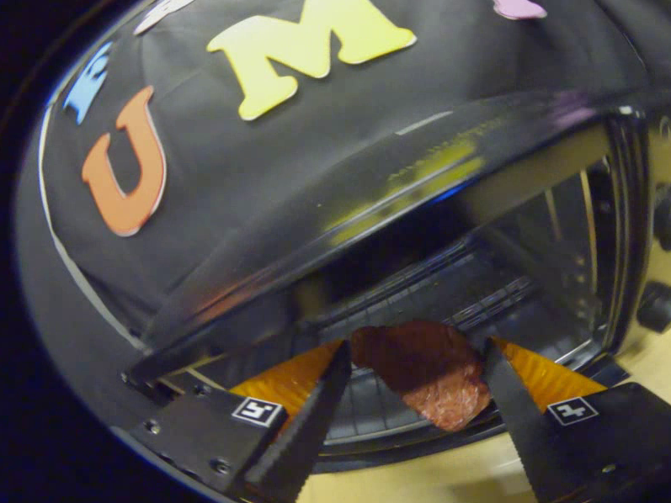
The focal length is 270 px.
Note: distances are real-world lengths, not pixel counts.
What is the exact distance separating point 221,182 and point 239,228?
0.347 ft

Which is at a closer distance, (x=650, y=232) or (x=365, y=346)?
(x=650, y=232)

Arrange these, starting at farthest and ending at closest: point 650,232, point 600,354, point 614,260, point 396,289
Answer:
point 396,289 → point 600,354 → point 614,260 → point 650,232

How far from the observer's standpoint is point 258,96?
0.42 m

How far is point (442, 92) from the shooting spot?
0.38 metres

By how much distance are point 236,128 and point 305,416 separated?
1.697 ft

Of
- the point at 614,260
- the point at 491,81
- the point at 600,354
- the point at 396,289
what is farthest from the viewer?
the point at 491,81

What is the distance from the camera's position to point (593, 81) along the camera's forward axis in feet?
0.92

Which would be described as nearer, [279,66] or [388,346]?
[388,346]

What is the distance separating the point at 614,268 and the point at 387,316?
191 mm

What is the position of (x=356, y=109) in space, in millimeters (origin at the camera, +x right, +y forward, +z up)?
(19, 414, 281)

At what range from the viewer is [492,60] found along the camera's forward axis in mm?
332

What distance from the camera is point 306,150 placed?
447mm

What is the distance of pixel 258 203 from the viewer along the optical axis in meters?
0.48

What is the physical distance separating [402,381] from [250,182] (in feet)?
1.47

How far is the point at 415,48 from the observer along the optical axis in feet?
1.15

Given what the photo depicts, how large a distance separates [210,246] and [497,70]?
696 mm

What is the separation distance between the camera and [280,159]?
45.5cm

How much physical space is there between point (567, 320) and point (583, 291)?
36mm

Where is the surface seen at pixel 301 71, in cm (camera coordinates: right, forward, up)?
(-9.7, 39.6, 37.1)

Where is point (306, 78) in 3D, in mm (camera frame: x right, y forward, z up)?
(-84, 401, 354)

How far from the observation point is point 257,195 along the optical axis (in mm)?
477

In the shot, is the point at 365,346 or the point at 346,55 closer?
the point at 365,346
